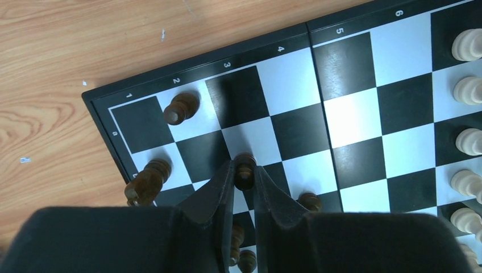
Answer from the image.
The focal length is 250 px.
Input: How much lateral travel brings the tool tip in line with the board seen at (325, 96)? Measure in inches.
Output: right by 1.9
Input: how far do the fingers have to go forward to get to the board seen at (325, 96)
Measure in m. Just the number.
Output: 0.032
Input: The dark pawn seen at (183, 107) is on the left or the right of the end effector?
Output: left
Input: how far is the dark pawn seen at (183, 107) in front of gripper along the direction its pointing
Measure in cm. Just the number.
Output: 1.4
